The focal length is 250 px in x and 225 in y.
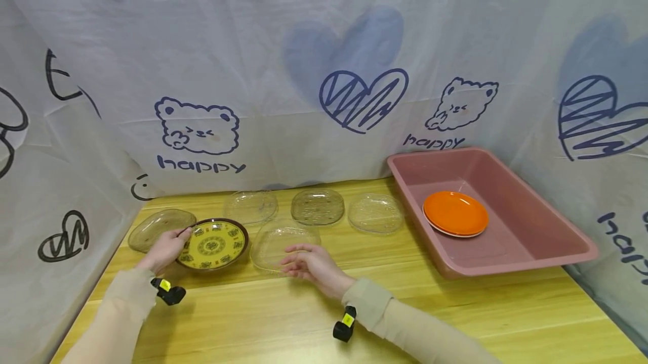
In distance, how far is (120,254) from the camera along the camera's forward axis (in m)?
0.604

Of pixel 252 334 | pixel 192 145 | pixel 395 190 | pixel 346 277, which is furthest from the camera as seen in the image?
pixel 395 190

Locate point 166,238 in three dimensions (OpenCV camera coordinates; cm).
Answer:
(-31.8, 12.3, 50.7)

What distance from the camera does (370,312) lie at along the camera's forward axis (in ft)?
1.268

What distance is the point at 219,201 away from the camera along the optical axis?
28.82 inches

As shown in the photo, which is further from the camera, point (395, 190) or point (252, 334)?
point (395, 190)

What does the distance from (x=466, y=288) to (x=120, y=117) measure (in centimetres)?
82.4

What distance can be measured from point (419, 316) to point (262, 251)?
1.204ft

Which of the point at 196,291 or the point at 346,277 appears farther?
the point at 196,291

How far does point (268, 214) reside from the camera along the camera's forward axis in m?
0.691

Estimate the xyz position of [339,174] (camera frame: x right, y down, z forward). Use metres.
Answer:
(0.039, -0.026, 0.737)

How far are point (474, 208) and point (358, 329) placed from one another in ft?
1.373

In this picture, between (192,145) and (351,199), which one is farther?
(351,199)

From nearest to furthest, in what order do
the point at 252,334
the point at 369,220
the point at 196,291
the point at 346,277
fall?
the point at 346,277 < the point at 252,334 < the point at 196,291 < the point at 369,220

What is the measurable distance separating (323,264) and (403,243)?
0.267 meters

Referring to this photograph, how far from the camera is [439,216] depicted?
2.115ft

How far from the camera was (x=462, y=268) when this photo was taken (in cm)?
46.5

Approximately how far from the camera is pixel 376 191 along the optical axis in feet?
2.445

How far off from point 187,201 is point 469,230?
2.505 feet

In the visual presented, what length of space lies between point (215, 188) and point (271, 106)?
345 millimetres

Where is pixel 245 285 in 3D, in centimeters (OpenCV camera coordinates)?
(-17.0, 24.0, 53.5)

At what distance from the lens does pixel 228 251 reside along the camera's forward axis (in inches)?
21.77

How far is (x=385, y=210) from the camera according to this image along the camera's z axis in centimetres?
68.9
